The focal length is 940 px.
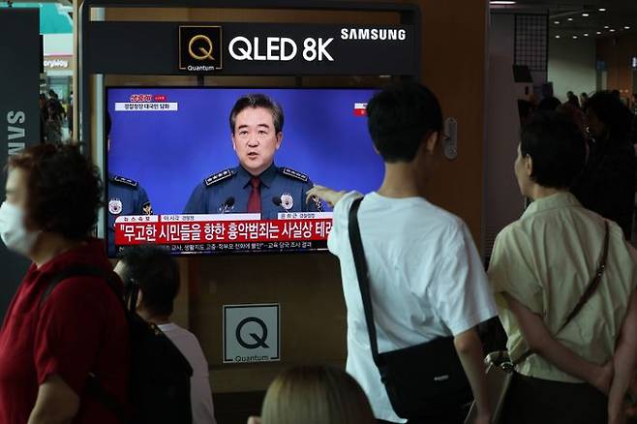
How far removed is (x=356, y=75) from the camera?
420 centimetres

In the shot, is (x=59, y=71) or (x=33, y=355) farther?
(x=59, y=71)

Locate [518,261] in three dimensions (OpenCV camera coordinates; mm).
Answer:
(484, 121, 2285)

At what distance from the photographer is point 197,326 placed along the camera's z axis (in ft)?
15.1

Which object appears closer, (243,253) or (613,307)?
(613,307)

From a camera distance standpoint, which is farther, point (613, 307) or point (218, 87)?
point (218, 87)

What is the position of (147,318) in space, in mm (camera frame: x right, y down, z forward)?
(-524, 325, 2898)

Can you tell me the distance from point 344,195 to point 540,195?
1.62 feet

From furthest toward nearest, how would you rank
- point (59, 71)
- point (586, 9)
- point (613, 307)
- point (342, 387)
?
point (586, 9) → point (59, 71) → point (613, 307) → point (342, 387)

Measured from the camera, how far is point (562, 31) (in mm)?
21766

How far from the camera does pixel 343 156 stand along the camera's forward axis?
423cm

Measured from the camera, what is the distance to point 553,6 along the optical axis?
572 inches

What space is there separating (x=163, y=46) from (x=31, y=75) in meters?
0.71

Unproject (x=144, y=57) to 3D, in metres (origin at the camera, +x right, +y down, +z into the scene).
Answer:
(-0.73, -0.65, 3.99)

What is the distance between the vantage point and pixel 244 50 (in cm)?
407

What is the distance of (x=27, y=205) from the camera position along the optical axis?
197cm

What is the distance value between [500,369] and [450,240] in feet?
1.95

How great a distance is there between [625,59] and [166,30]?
2266 centimetres

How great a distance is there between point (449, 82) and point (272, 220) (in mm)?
1145

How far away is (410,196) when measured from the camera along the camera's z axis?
2.06m

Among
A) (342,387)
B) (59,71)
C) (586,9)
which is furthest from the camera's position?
(586,9)

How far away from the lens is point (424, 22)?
15.0 ft

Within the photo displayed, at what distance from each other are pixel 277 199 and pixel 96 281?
7.55ft
